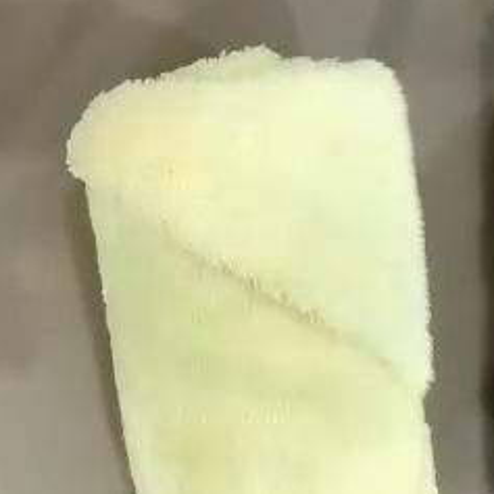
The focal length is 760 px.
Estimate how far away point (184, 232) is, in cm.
14.8
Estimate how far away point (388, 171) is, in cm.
16.1
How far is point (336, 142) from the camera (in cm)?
15.3
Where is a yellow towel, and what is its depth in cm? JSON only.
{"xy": [272, 386], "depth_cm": 16.3}
